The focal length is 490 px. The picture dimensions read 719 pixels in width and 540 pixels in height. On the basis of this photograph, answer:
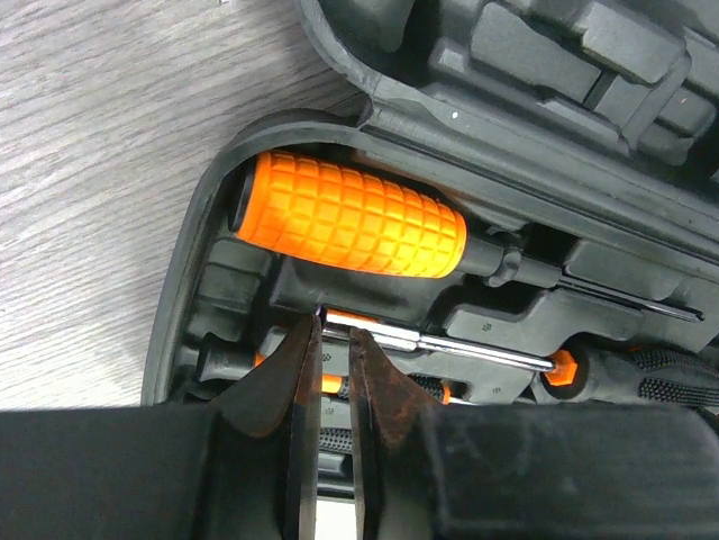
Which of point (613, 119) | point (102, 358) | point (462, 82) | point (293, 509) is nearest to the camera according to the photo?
point (293, 509)

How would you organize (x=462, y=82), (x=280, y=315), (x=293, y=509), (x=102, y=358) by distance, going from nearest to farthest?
(x=293, y=509) → (x=462, y=82) → (x=280, y=315) → (x=102, y=358)

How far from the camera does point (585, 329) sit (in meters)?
0.180

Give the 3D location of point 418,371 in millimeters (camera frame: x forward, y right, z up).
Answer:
(175, 21, -36)

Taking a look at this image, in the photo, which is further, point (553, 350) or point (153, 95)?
point (553, 350)

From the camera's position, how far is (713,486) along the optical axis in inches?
1.28

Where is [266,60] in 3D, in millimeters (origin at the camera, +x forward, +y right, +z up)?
(128, -25, 55)

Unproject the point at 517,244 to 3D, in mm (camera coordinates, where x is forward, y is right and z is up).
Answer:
(150, 48, 8)

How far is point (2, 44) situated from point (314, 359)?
0.107 m

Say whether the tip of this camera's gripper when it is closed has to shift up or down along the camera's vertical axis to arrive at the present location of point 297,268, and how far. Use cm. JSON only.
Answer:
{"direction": "up", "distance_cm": 1.9}

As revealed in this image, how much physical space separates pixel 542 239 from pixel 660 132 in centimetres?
5.3

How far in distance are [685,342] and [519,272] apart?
10.8cm

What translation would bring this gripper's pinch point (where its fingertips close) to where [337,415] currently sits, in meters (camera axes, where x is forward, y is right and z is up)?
(0.030, -0.001, -0.035)

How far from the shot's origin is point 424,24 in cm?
11.5

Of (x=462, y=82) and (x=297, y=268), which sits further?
(x=297, y=268)

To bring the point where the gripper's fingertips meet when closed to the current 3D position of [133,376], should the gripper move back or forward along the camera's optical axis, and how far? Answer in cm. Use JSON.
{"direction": "forward", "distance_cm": 3.4}

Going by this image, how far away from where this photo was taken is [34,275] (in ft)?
0.495

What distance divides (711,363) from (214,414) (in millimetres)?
260

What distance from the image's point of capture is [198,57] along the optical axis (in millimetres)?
124

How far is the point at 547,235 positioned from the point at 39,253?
0.524 feet

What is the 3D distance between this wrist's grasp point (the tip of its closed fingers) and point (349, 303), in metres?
0.013

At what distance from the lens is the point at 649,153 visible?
0.523 ft

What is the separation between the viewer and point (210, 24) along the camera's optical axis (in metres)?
0.120

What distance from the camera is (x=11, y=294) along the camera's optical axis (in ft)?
0.503

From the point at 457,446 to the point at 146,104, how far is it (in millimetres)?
128

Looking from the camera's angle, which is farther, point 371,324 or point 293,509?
point 371,324

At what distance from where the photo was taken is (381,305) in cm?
16.1
